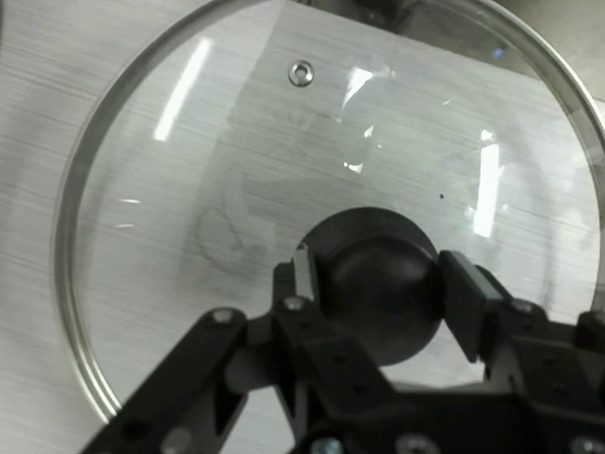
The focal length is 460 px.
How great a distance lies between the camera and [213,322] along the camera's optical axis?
0.12 metres

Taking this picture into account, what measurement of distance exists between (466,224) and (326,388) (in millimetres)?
182

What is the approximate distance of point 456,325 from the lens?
155 mm

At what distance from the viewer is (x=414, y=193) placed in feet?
0.81

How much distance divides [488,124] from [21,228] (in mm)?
255

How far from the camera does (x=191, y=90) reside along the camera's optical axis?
0.799 ft

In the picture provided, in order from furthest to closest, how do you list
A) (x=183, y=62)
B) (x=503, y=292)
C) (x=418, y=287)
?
(x=183, y=62), (x=418, y=287), (x=503, y=292)

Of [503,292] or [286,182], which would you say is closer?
[503,292]

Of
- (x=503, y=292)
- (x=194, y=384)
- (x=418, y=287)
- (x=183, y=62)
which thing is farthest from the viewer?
(x=183, y=62)

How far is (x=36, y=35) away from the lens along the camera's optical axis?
9.35 inches

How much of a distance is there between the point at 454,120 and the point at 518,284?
9.4 cm

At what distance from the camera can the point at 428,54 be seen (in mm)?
242

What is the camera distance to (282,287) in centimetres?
14.4

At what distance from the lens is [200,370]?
9.8 cm

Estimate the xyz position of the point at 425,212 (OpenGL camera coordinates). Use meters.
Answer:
(0.065, 0.008, -0.248)

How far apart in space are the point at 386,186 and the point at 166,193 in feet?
0.39

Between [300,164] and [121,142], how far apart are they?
9.6 cm

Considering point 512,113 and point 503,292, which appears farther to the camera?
point 512,113

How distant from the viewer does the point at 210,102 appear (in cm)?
24.5

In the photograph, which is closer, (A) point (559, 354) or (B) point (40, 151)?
(A) point (559, 354)

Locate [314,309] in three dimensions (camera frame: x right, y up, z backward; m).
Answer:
(0.003, -0.022, -0.125)

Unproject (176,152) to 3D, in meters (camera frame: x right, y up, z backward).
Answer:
(-0.068, 0.040, -0.247)

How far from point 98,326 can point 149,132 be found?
0.11 m
